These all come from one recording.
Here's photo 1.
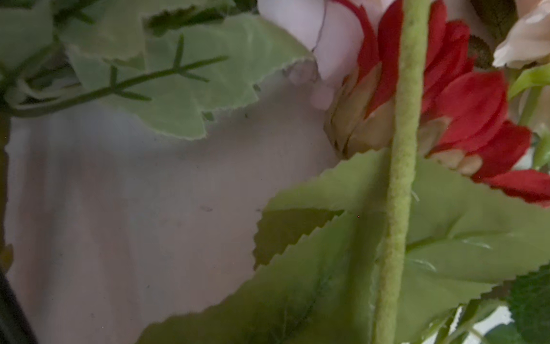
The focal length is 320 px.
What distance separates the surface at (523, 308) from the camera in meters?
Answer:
about 0.076 m
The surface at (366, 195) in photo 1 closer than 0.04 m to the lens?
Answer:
no
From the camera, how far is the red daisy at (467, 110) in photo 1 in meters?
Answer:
about 0.077 m
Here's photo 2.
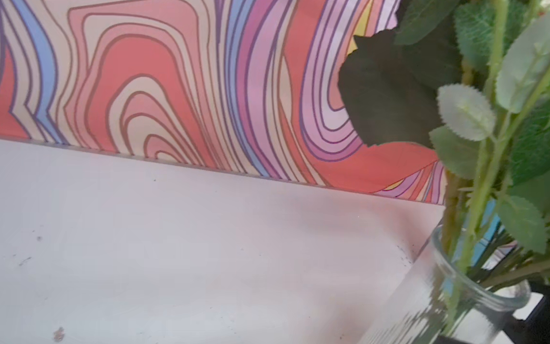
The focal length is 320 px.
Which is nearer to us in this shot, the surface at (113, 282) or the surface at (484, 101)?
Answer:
the surface at (484, 101)
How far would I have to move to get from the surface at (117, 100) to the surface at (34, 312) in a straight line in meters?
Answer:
about 0.299 m
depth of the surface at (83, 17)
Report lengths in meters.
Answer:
about 0.479 m
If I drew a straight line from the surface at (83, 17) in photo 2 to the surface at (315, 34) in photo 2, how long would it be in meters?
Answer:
about 0.300 m
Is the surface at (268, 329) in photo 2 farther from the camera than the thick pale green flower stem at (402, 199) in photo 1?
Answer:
yes
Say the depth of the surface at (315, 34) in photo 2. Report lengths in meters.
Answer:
about 0.530 m
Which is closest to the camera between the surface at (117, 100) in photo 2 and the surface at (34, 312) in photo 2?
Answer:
the surface at (34, 312) in photo 2
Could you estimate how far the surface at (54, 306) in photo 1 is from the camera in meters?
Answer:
about 0.138 m
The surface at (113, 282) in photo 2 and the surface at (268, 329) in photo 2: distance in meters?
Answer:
about 0.154 m
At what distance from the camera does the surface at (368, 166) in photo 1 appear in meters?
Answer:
about 0.087 m
